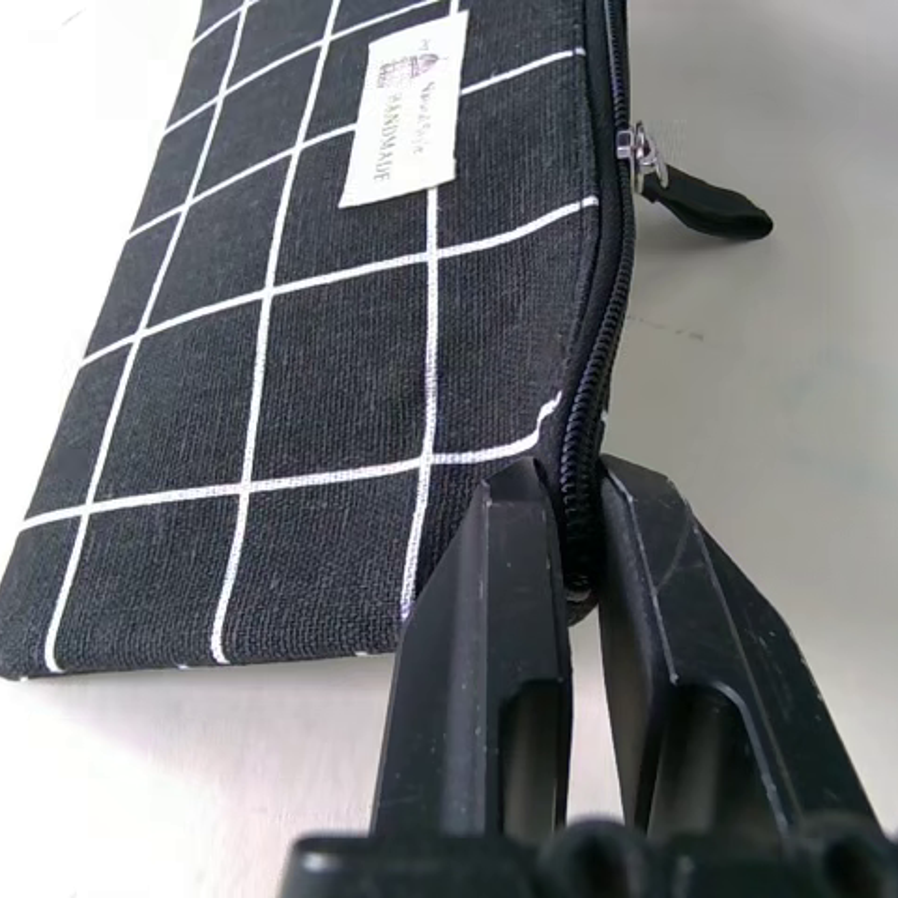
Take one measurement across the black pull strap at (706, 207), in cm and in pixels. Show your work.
Real size ≈ 1.2 cm
Opposite edges: (697, 231), (714, 188)
Apparent size = √((714 − 697)² + (231 − 188)²) = 46 px
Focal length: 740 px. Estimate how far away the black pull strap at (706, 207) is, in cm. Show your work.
Depth = focal length × real size / apparent size = 740 × 1.2 / 46 = 19.3 cm
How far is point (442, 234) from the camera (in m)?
0.139
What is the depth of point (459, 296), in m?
0.131
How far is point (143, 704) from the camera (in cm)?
14.1
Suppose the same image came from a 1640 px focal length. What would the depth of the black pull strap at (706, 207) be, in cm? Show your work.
Depth = focal length × real size / apparent size = 1640 × 1.2 / 46 = 42.8 cm
